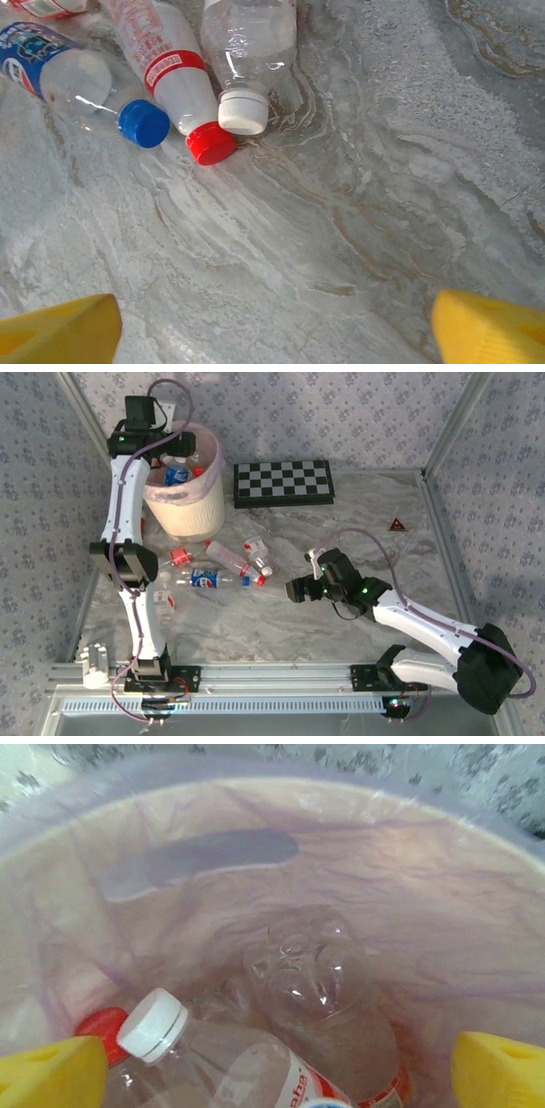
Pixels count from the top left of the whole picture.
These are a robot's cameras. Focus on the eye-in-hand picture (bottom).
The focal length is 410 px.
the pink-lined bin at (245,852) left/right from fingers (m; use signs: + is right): -0.013
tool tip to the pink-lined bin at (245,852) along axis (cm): 9.8
